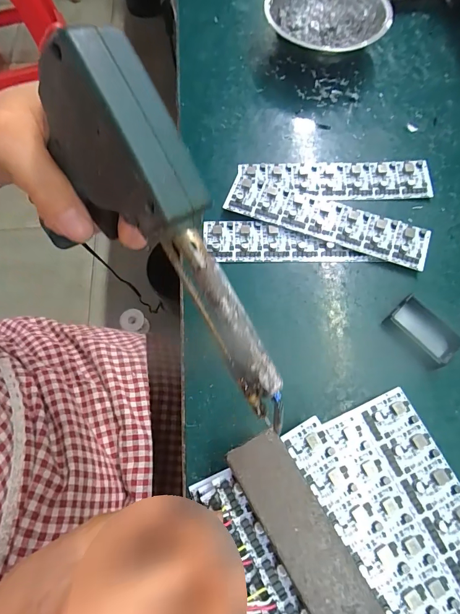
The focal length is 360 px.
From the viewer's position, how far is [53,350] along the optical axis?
14.72 inches

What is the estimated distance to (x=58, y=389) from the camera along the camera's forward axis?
1.084 feet

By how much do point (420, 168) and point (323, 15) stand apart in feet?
0.745

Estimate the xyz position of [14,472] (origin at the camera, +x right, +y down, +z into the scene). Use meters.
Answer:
(-0.163, 0.125, 0.269)

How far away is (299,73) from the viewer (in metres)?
0.382

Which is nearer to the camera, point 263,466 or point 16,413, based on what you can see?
point 263,466

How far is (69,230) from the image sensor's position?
0.616 feet

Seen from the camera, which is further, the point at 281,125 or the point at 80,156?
the point at 281,125

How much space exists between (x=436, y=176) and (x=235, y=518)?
333 mm

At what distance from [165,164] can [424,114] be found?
34.5cm

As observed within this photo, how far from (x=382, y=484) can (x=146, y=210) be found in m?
0.228

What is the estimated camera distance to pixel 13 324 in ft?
1.350

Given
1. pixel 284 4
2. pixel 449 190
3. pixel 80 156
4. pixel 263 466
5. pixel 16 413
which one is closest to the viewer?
pixel 80 156

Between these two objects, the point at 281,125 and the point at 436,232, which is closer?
the point at 436,232

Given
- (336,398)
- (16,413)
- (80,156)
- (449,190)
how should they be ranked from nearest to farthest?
(80,156), (336,398), (16,413), (449,190)

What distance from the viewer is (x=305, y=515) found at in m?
0.201

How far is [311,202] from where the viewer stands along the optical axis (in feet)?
1.036

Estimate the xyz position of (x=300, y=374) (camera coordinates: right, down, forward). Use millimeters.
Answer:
(54, 51, 271)

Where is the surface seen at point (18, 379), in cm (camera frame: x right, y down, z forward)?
(-18.8, 6.5, 31.6)

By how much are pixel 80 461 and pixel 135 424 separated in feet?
0.195

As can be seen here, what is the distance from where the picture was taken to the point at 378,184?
0.326m

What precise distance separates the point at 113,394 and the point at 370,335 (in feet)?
0.810

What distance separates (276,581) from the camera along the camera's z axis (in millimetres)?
205
